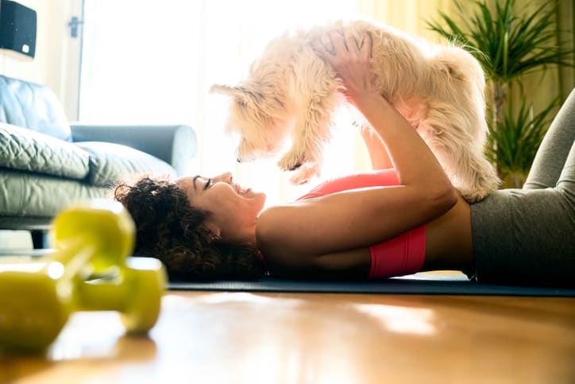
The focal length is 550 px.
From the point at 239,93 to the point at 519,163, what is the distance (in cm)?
246

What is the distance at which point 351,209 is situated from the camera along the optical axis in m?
1.37

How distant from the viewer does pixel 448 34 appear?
11.8ft

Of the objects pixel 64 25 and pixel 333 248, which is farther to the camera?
pixel 64 25

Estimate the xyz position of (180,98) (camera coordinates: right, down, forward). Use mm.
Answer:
(-856, -751, 4438)

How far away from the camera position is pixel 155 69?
448 centimetres

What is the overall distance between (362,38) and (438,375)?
1114mm

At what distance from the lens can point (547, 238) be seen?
1434mm

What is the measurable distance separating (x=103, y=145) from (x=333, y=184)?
191 cm

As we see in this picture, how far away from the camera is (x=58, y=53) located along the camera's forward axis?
15.0 ft

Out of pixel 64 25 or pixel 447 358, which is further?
pixel 64 25

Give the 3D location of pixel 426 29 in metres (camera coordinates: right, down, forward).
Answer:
(0.95, -1.11, 3.78)

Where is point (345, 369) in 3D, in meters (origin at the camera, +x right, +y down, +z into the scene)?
(0.06, 0.19, 0.60)

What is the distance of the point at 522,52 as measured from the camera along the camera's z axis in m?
3.51

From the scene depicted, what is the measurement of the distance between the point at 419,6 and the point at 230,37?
143 centimetres

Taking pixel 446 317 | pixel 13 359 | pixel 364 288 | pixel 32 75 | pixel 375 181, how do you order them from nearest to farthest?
pixel 13 359
pixel 446 317
pixel 364 288
pixel 375 181
pixel 32 75

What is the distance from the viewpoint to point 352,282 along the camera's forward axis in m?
1.50

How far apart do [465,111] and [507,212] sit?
12.0 inches

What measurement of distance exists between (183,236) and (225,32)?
3129 mm

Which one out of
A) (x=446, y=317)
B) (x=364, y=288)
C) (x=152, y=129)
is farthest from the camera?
(x=152, y=129)

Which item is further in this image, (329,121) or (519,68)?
(519,68)

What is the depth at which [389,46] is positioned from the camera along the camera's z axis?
1.50m

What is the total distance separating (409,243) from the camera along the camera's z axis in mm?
1448
